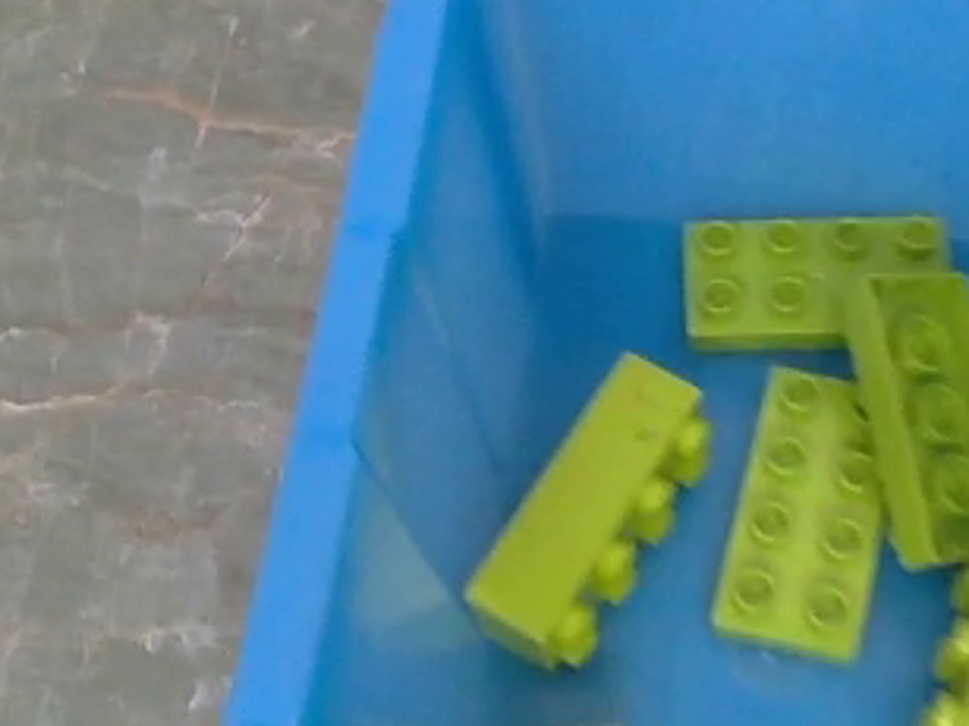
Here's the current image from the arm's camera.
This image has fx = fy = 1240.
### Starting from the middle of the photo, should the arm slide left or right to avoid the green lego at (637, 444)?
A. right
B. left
B

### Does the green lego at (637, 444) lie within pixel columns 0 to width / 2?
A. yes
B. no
B

